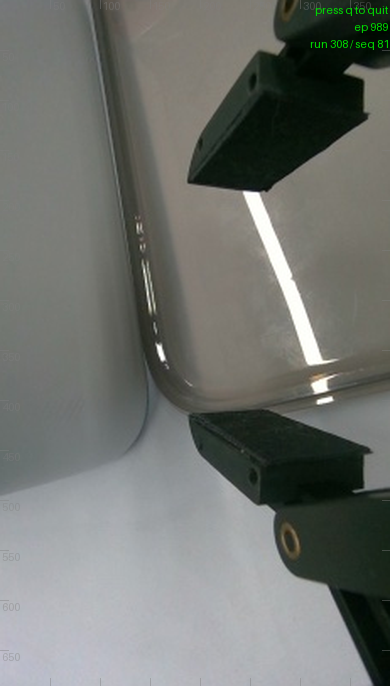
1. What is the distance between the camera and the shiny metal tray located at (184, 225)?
161 millimeters
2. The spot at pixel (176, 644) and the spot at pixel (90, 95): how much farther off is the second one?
50 millimeters
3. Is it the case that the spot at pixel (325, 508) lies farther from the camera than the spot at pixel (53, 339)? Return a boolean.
false
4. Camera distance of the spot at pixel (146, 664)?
144 millimeters
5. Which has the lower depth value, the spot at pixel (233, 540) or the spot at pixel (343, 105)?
the spot at pixel (343, 105)
